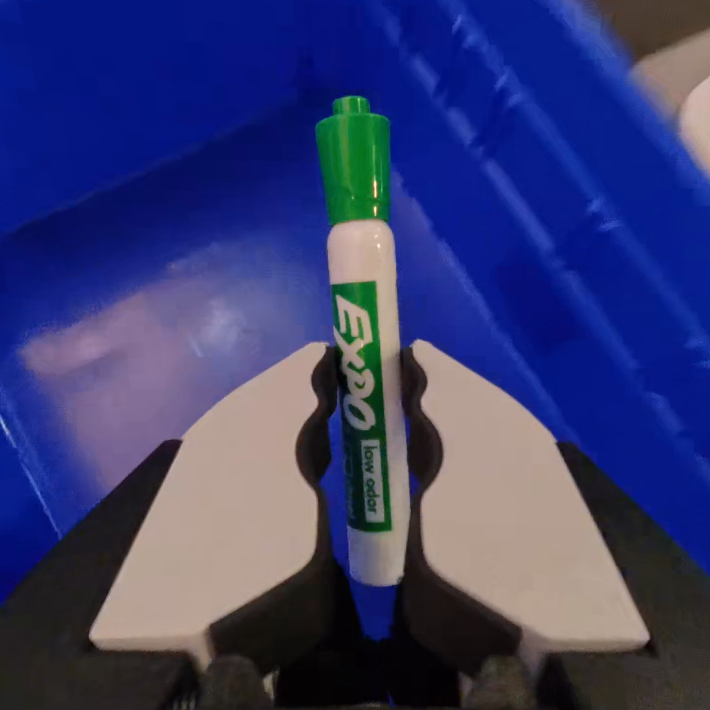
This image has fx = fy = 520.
point (x=568, y=515) depth (from camera) (centimetres)	7.6
farther object (the blue bin @ (x=84, y=41) | the green-capped white marker @ (x=361, y=323))	blue bin
measured distance the blue bin @ (x=84, y=41) to the green-capped white marker @ (x=361, y=323) (centimetres)	13.3
